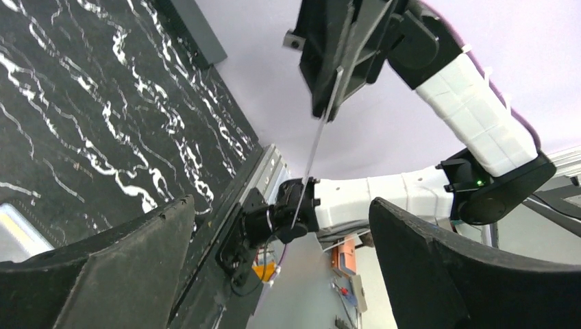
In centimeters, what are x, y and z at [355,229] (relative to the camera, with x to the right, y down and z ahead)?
(18.8, 16.5, 78.8)

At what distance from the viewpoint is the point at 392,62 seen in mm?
293

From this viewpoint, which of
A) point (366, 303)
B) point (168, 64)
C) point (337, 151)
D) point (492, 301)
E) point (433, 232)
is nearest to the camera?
point (492, 301)

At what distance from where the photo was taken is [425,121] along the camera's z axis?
26.07 inches

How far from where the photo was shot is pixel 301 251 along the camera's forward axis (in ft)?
2.27

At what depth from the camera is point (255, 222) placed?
0.50 m

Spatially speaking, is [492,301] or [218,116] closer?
[492,301]

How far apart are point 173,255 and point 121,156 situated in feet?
0.94

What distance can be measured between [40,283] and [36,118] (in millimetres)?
313

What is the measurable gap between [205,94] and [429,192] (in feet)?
1.42

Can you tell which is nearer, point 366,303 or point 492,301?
point 492,301

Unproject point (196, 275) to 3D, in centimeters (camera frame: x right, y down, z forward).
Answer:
(-12.0, 14.7, 40.0)

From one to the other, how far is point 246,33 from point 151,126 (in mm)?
341

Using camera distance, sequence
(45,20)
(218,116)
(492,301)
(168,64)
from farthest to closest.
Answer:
1. (218,116)
2. (168,64)
3. (45,20)
4. (492,301)

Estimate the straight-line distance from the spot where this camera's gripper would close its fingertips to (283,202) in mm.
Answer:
321

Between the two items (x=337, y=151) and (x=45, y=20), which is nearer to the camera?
(x=45, y=20)

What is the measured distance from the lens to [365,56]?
0.673ft

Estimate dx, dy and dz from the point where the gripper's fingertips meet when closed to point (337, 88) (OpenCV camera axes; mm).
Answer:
(31, -61, 14)

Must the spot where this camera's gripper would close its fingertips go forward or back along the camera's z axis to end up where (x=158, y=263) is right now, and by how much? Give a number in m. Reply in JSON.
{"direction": "back", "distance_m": 0.042}

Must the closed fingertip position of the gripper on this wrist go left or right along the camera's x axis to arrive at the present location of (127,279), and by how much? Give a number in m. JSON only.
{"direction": "left", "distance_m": 0.044}

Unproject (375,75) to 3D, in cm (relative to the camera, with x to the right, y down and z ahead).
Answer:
(7.0, -7.2, 22.9)

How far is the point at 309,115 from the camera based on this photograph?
71.0 cm

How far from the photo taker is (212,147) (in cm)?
53.7

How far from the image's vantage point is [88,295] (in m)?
0.07

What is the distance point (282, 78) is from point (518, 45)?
1.519 ft

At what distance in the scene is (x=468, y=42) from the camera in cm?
56.0

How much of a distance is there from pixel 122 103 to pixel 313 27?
0.977 feet
